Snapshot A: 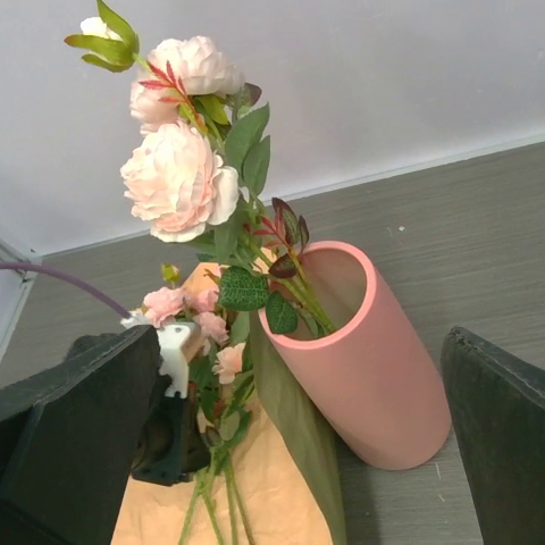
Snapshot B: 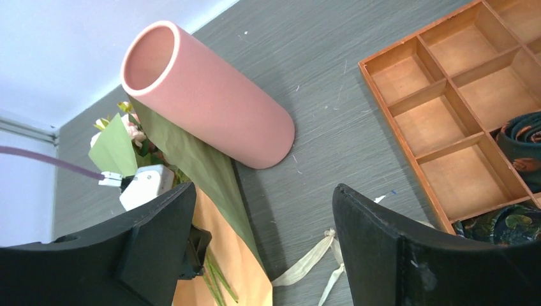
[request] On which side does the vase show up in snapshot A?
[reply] right
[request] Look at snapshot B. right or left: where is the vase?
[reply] left
